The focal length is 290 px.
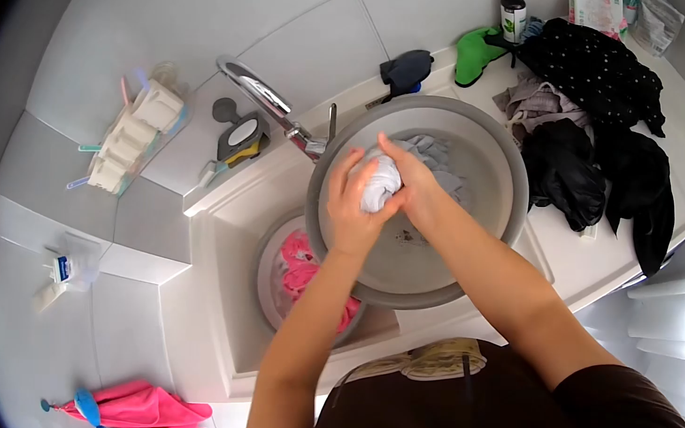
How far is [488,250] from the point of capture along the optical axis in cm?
29.5

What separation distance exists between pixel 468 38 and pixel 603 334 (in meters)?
1.618

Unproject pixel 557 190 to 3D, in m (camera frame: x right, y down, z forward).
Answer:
(0.341, -0.042, 0.368)

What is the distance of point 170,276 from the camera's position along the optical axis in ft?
2.691

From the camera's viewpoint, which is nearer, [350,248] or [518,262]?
[518,262]

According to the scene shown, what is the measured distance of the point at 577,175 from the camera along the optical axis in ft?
1.122

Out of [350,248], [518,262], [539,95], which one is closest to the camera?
[518,262]

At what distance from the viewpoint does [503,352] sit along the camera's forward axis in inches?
8.59

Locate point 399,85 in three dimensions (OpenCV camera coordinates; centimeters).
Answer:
(11.2, -27.8, 56.9)

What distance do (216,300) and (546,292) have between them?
76.4cm

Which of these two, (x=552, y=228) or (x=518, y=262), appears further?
(x=552, y=228)

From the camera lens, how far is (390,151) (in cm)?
39.2

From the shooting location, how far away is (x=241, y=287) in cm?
75.6

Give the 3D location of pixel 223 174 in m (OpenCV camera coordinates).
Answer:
(-0.365, -0.119, 0.818)

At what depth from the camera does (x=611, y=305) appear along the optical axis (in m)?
0.882

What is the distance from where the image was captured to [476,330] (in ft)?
1.355

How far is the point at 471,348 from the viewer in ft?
0.770

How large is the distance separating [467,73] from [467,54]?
0.047m

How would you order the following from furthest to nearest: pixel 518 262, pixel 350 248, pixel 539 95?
pixel 539 95
pixel 350 248
pixel 518 262

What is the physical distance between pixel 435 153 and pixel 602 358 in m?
0.442

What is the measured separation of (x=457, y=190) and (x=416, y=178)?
145mm

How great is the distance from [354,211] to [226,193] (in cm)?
58.7
